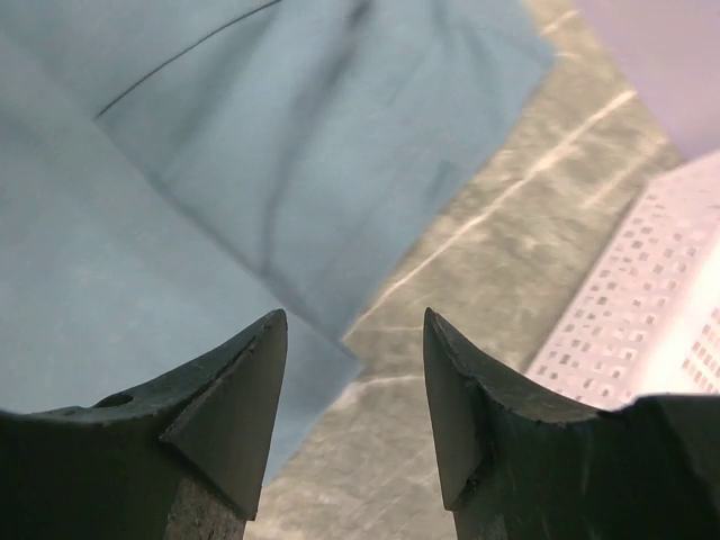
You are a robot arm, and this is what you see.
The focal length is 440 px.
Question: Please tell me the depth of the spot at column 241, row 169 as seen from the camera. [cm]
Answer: ~21.2 centimeters

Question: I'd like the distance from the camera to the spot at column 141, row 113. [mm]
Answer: ~195 millimeters

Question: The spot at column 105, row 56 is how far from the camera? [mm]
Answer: ~188 millimeters

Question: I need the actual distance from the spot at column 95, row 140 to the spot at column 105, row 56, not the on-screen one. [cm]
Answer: ~3.6 centimeters

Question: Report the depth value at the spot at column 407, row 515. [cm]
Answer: ~26.4 centimeters

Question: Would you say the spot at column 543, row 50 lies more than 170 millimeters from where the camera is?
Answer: Yes

